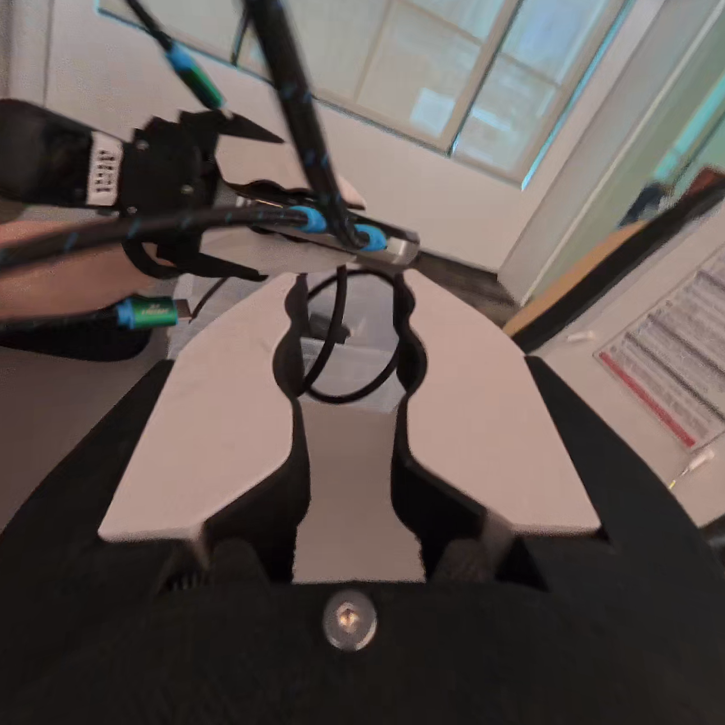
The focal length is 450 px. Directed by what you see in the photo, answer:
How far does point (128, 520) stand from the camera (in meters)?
0.07

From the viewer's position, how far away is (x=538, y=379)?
9.0 cm

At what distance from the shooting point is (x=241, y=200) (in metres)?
0.26

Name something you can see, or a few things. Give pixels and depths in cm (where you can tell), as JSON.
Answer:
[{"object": "loose green plug", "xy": [152, 311], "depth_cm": 25.4}, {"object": "switch", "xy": [391, 247]}, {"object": "white table", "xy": [342, 495], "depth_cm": 47.7}]

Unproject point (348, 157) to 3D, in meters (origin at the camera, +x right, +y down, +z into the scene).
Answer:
(-0.094, -1.406, 2.902)

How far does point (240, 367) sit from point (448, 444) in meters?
0.04

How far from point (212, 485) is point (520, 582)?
46 millimetres

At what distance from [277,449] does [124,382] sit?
45.5cm

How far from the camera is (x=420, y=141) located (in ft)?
9.81

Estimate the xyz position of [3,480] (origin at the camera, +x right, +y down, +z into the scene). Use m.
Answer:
(-0.274, 0.086, 0.355)

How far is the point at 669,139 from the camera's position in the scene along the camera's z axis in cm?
296.1

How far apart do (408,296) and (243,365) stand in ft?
0.15

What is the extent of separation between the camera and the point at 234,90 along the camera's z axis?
2.47m

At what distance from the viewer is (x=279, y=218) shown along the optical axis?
0.16 metres

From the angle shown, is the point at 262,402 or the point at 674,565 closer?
the point at 674,565

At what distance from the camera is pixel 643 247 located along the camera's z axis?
1.560 ft
